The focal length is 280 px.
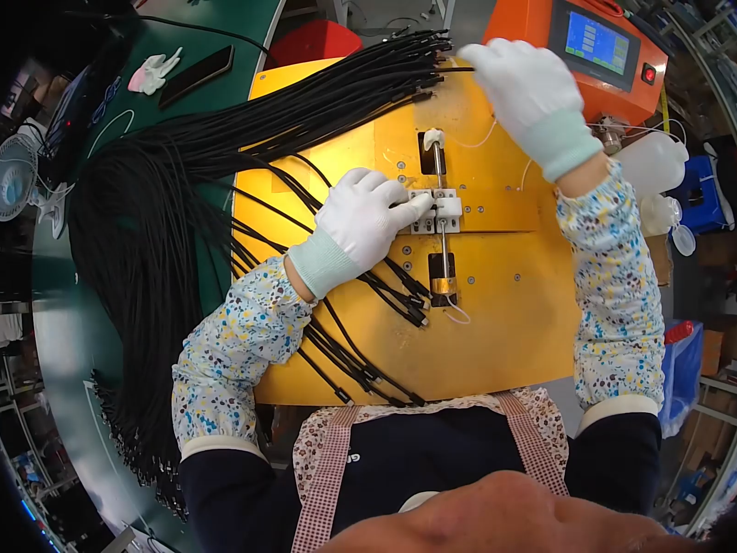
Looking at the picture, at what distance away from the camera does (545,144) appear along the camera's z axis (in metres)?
0.153

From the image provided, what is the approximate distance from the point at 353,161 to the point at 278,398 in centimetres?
30.0

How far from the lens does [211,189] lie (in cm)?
32.6

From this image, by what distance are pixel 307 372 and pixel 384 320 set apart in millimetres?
109

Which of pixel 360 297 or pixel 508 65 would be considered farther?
pixel 360 297

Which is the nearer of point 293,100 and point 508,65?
point 508,65

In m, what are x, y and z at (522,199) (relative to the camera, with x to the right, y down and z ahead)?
(0.187, -0.097, 0.303)

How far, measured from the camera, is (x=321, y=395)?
1.000 feet

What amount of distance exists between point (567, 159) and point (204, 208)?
0.401 metres

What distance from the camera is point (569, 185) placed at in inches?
6.46

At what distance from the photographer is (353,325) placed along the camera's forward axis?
12.32 inches

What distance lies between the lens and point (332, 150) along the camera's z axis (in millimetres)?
323

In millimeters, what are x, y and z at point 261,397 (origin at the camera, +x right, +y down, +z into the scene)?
(-138, 148, 314)

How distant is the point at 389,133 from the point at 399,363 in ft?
0.907

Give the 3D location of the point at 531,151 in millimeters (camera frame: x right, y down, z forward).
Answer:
(117, -93, 167)

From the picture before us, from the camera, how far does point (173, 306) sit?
0.291 metres

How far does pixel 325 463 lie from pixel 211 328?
0.171m

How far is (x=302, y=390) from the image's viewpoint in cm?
30.6

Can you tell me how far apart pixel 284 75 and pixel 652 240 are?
617mm

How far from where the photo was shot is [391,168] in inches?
12.48

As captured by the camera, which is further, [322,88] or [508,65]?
[322,88]
